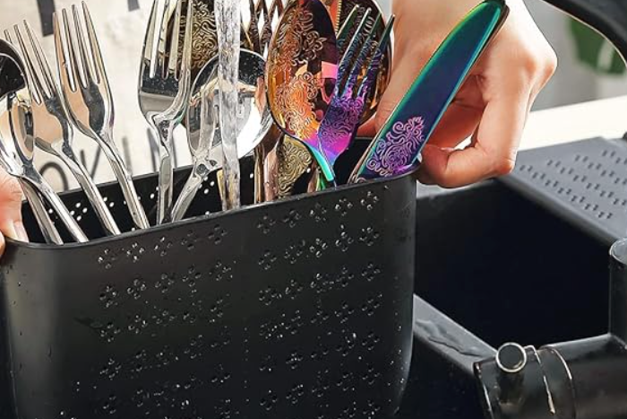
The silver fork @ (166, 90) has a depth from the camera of 95.3 cm.
